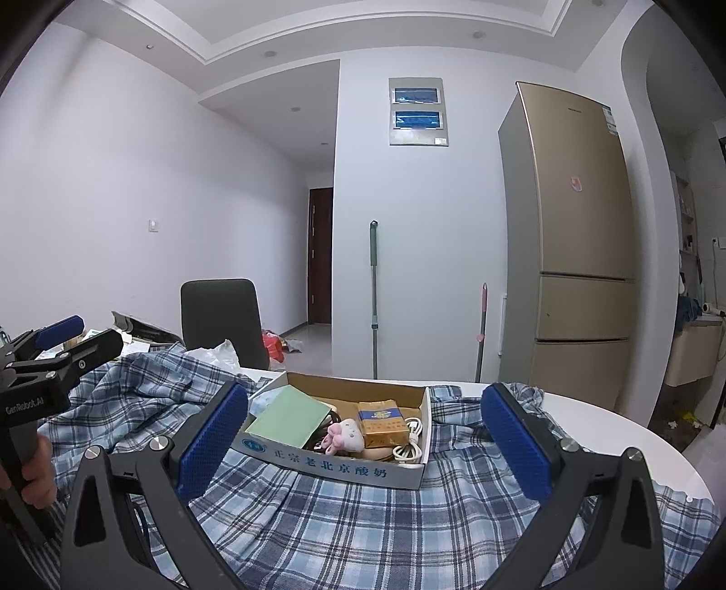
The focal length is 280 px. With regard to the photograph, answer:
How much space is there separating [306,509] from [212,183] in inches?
101.20

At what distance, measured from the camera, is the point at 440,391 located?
18.83 inches

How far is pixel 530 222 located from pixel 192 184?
2.322 m

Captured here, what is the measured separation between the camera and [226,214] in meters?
2.338

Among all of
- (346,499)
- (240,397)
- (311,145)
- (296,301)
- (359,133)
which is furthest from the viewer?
(296,301)

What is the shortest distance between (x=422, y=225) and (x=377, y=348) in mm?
699

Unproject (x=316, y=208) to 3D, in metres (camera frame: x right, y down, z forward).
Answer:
(-0.710, -1.509, 4.220)

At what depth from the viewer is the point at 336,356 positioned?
1.564 meters

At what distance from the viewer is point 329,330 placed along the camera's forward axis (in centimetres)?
407.3

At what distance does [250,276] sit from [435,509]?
116.32 inches

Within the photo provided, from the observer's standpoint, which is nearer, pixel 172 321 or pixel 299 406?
pixel 299 406

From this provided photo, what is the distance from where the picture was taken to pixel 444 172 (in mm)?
1336

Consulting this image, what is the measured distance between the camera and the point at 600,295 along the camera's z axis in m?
0.790

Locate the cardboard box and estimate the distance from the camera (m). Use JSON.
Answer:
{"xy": [336, 465], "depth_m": 0.251}

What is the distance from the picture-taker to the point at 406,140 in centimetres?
135.0

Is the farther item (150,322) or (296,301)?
(296,301)

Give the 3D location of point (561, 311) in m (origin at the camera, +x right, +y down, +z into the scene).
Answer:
(0.745, 0.031, 0.844)

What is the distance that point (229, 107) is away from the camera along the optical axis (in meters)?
1.843
